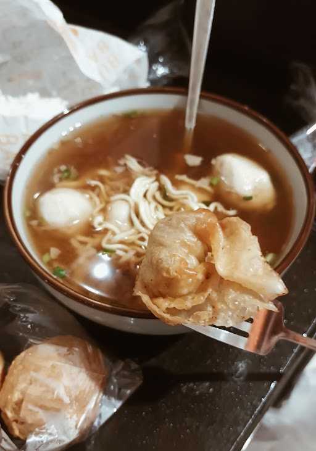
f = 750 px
In camera coordinates, the white meatball at (244, 182) has a depth of fifteen inches.
From where the picture was taken, the crispy fried dumpling skin at (205, 271) is about twelve inches away.
The crispy fried dumpling skin at (205, 271) is roughly two inches across.
Straight-line distance, the crispy fried dumpling skin at (205, 271) to the white meatball at (244, 182): four inches.
